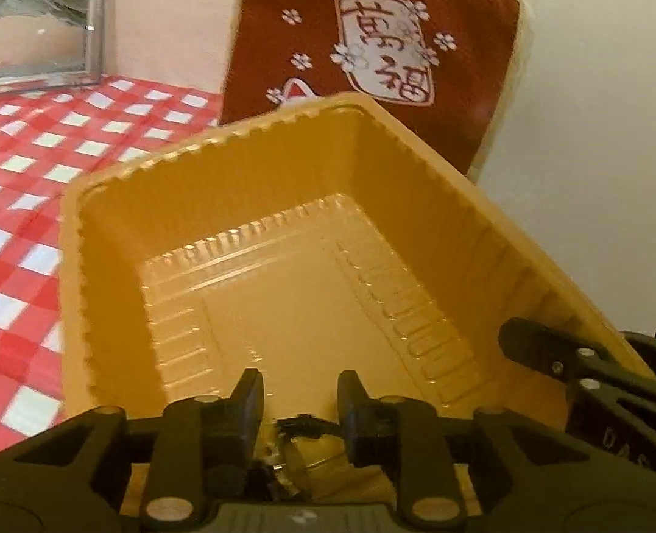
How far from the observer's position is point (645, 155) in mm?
525

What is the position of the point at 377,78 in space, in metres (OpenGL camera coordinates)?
(0.039, 0.144, -0.327)

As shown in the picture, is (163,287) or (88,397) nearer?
(88,397)

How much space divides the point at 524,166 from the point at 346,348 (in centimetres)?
45.6

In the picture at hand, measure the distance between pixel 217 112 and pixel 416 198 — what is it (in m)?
0.35

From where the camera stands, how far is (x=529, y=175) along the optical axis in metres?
0.58

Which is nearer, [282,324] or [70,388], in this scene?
[70,388]

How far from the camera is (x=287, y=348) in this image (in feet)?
0.80

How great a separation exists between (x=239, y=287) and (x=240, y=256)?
0.03 meters

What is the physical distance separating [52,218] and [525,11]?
1.232ft

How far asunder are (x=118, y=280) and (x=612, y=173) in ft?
2.07

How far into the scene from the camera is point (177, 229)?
11.32 inches

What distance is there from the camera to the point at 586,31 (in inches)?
17.69

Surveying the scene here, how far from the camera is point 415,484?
0.221ft

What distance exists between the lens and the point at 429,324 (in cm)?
24.7

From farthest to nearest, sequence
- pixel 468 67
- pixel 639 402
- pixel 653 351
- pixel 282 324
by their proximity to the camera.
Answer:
pixel 468 67 > pixel 282 324 > pixel 653 351 > pixel 639 402

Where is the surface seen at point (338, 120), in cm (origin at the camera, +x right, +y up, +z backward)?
(0.8, 9.6, -29.0)

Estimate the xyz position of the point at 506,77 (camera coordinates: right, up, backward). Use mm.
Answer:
(123, 128, -275)

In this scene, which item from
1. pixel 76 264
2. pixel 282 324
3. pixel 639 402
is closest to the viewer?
pixel 639 402

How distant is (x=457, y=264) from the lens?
9.13 inches

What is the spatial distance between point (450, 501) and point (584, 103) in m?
0.60

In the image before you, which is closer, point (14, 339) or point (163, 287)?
point (14, 339)

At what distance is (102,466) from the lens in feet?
0.23
